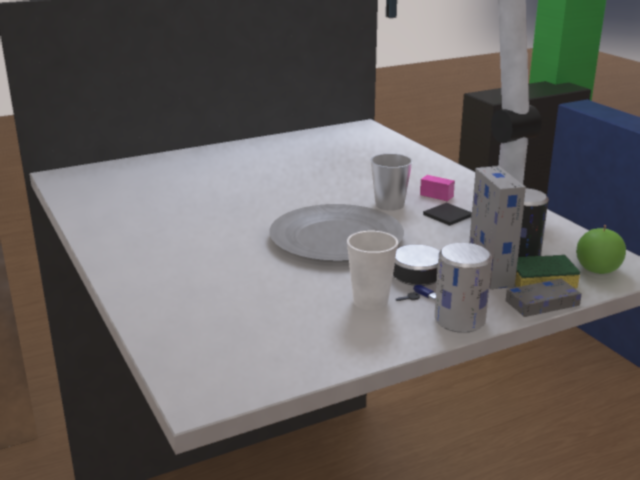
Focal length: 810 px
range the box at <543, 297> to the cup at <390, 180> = 0.4 meters
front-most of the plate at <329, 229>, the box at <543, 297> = the box
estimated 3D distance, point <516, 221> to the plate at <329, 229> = 0.4 meters
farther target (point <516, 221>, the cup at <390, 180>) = the cup at <390, 180>
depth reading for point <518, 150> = 1.5 meters
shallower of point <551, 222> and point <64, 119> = point <551, 222>
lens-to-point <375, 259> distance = 1.2 meters
